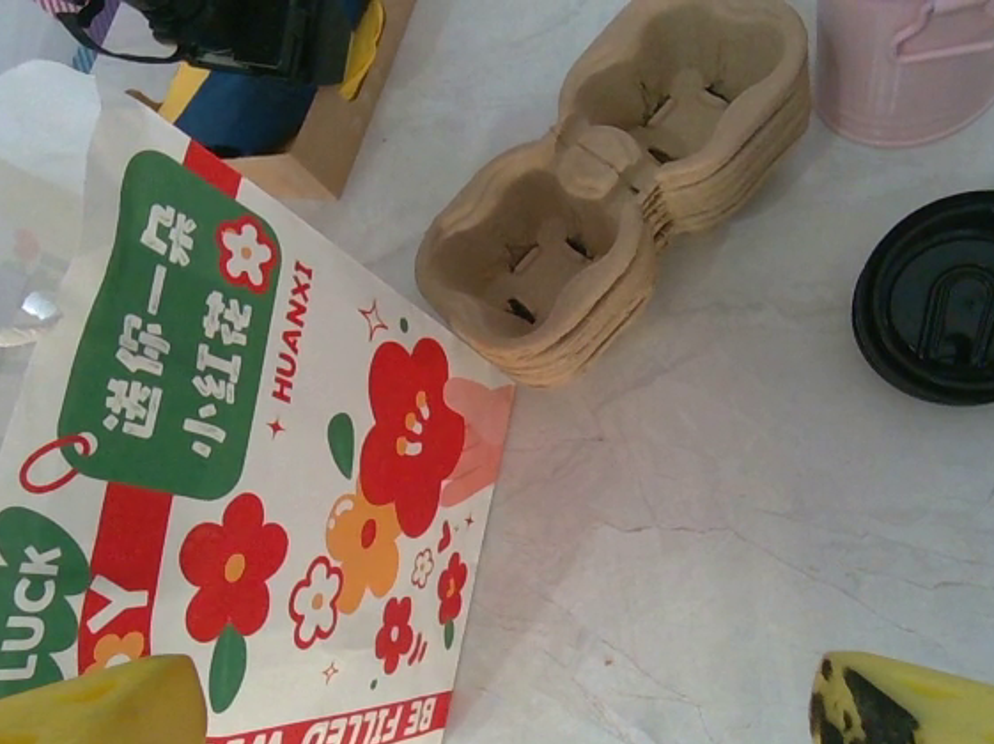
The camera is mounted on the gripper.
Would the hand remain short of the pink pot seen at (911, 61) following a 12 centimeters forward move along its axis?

yep

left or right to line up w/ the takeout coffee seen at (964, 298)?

right

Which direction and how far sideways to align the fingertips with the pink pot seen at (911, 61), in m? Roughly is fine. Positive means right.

0.18

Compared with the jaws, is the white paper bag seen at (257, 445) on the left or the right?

left

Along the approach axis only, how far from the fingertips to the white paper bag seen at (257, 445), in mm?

134

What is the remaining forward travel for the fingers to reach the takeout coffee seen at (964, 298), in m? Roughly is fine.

0.23

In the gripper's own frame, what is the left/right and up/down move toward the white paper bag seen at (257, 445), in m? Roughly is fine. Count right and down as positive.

-0.08, 0.03

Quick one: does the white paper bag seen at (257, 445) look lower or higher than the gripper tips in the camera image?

higher

